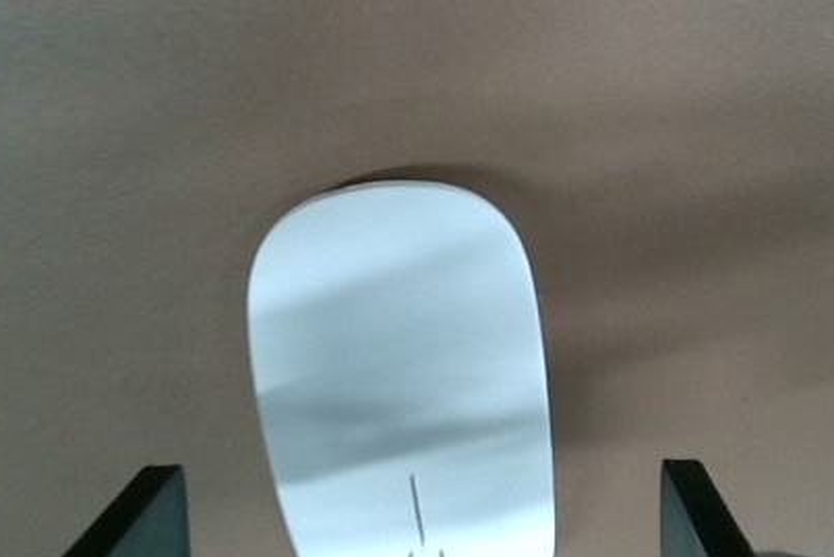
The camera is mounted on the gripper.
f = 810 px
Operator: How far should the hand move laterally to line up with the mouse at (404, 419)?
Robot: left: 5mm
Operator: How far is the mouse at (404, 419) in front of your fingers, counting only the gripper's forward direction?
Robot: 8mm
